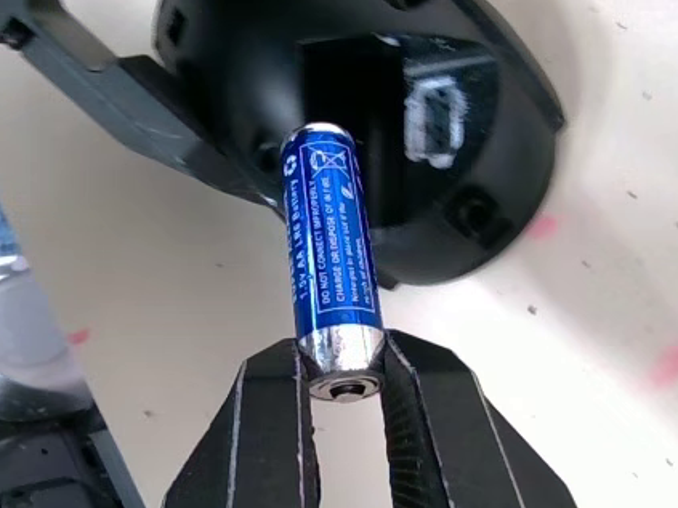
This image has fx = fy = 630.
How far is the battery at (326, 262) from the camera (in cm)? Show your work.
Actual size ≈ 1.3 cm
Edges: (291, 267), (372, 257)
Apparent size = √((372 - 291)² + (267 - 257)²) = 82 px
Depth = focal length · actual size / apparent size = 630 · 1.3 / 82 = 10.0 cm
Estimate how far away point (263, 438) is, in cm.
7.1
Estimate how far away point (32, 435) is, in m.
0.328
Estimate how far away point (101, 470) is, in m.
0.333
